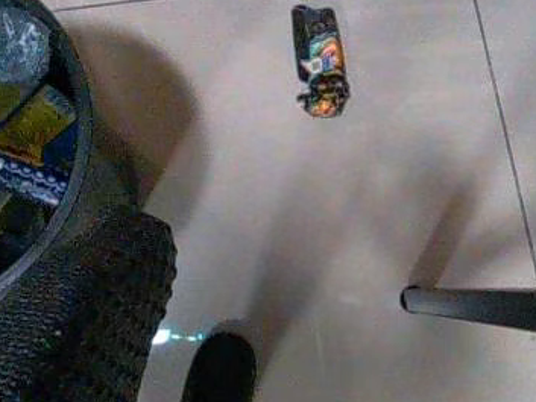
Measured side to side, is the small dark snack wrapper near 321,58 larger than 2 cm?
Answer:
yes
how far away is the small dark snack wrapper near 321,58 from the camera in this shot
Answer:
The camera is 677 mm from the small dark snack wrapper near 321,58.
